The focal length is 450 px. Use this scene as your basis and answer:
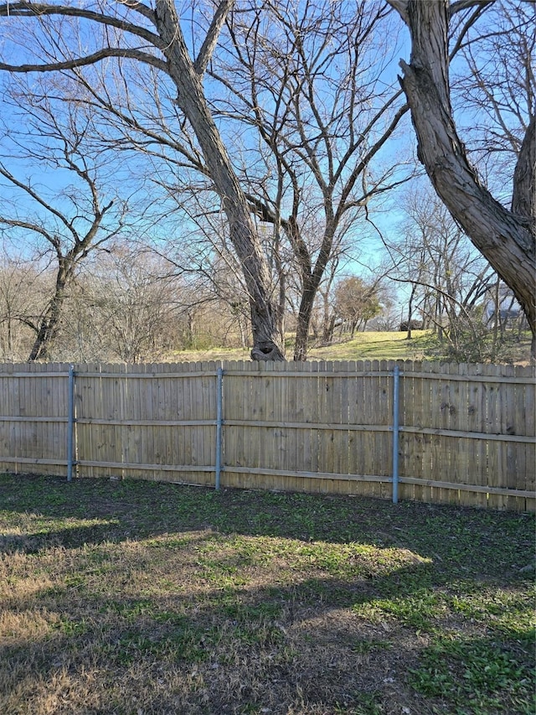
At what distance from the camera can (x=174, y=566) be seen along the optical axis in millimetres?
3842

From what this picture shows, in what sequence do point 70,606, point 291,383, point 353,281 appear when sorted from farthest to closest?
point 353,281
point 291,383
point 70,606

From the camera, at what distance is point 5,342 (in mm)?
14375

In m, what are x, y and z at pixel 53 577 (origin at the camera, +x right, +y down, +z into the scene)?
(-1.74, 1.78, 3.65)

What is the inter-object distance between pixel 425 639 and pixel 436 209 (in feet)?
46.7

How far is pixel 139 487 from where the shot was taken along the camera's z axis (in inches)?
249

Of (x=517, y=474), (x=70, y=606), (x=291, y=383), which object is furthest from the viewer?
(x=291, y=383)

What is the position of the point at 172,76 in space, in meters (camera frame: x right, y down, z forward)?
(-1.61, -4.71, 7.56)

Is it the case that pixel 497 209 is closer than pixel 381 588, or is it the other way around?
pixel 381 588

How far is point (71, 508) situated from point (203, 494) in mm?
1620

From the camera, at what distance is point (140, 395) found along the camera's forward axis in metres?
6.70

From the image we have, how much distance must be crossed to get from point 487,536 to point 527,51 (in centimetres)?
720

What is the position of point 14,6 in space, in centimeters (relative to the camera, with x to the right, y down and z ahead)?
(-433, -600, 770)

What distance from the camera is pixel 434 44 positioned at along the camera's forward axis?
470 cm

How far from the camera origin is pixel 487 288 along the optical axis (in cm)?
1395

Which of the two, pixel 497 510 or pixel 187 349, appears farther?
pixel 187 349

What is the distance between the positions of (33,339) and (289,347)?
10.0 m

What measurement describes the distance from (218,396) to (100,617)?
3.45 metres

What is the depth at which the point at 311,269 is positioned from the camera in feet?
30.1

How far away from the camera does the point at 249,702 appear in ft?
7.61

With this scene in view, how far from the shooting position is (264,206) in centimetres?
955

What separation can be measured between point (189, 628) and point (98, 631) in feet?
1.91

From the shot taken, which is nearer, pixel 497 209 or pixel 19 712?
pixel 19 712
